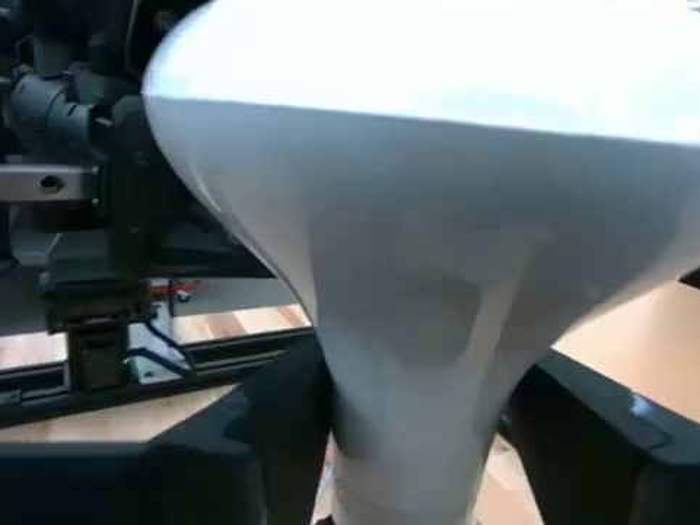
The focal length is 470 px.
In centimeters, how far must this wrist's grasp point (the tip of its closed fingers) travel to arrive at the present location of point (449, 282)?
5.1

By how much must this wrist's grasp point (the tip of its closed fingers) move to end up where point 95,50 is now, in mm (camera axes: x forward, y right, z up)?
(45, -97, 86)

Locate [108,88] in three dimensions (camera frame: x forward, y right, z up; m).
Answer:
(0.155, -0.077, 0.056)

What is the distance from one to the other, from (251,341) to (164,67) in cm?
53.8

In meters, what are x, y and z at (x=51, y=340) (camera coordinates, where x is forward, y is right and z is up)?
(0.569, -0.349, -0.092)

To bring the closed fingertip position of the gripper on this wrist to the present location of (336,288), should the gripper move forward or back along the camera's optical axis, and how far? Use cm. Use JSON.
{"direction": "back", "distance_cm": 4.2}

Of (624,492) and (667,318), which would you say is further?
(667,318)

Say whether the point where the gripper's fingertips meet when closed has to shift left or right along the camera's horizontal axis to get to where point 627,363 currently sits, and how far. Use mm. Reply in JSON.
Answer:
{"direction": "right", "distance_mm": 377}

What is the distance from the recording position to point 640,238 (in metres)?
0.055

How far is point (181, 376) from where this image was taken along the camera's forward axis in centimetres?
49.9

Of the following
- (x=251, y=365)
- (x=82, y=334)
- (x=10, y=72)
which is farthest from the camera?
(x=251, y=365)

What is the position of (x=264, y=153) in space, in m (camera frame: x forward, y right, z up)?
(0.056, -0.010, 0.013)

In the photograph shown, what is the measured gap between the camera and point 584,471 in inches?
2.71

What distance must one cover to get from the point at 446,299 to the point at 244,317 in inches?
25.06

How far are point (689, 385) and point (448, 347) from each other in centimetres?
70.9

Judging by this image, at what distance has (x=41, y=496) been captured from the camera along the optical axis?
3.6cm

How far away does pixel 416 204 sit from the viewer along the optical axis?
0.177 ft

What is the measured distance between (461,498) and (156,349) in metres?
0.477

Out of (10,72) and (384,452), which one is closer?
(384,452)

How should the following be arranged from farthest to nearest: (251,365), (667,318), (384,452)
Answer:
1. (667,318)
2. (251,365)
3. (384,452)

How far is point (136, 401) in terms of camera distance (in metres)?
0.480

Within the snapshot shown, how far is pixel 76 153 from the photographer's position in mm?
157

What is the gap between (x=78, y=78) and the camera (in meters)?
0.155

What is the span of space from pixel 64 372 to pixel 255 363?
0.186 meters

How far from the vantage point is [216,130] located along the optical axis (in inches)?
2.28

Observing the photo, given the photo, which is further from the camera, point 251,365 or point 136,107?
point 251,365

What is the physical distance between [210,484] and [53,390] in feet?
1.666
